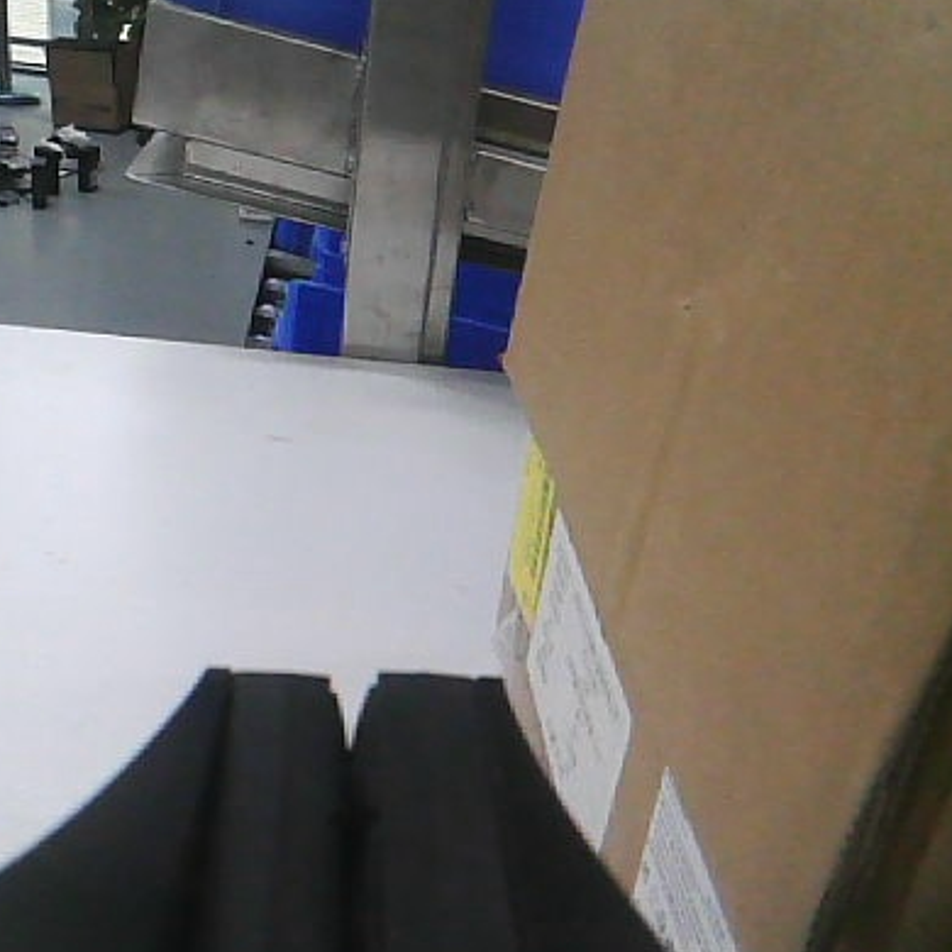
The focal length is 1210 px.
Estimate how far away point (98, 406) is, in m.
0.633
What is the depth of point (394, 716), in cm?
10.2
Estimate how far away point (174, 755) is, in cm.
9.6
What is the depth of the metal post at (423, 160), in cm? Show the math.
True span ≈ 6.2 cm
Edges: (359, 153), (465, 166)
Span in the image = √((465 - 359)² + (166 - 153)²) = 107 px
Distance from the camera = focal length · true span / span in the image = 1210 · 6.2 / 107 = 70.1 cm
